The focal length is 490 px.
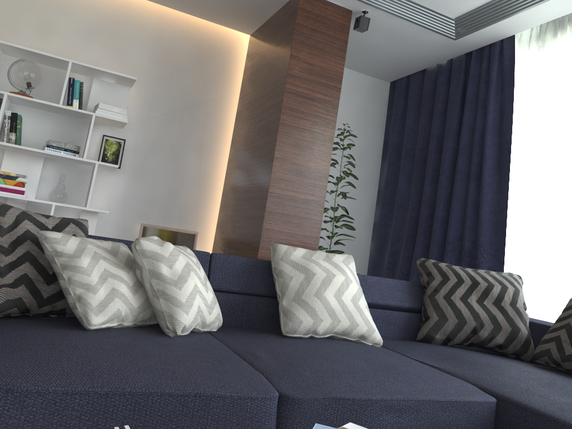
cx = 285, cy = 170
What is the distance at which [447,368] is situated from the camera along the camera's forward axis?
1.98m

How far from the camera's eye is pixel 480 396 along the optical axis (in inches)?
65.4

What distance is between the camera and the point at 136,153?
418cm

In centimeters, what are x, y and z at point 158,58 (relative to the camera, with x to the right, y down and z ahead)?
(-111, -98, 432)

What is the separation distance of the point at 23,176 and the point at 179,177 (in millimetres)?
1225

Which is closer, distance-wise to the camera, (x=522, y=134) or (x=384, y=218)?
(x=522, y=134)

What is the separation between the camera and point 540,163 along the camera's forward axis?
3.49 metres

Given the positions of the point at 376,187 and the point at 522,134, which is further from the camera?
the point at 376,187

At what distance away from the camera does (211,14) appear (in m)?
4.28

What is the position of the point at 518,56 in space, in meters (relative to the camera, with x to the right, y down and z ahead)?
(1.80, -0.89, 3.82)

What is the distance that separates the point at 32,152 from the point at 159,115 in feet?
3.46

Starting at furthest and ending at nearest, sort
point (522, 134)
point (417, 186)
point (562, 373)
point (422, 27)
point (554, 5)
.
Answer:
point (417, 186) → point (422, 27) → point (522, 134) → point (554, 5) → point (562, 373)

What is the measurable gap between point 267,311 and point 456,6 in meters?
2.57

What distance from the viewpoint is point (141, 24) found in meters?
4.28

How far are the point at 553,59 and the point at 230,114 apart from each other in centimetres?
266

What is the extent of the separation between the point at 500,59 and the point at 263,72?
1.91 metres

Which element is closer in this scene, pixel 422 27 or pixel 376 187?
pixel 422 27

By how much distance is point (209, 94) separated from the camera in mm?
4496

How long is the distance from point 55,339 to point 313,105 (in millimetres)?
2555

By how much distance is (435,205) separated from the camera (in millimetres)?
4176

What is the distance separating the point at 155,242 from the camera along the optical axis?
6.09 ft

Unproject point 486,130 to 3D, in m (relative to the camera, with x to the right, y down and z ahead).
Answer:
(1.57, -0.31, 3.86)

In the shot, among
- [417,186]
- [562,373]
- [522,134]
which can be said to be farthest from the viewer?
[417,186]
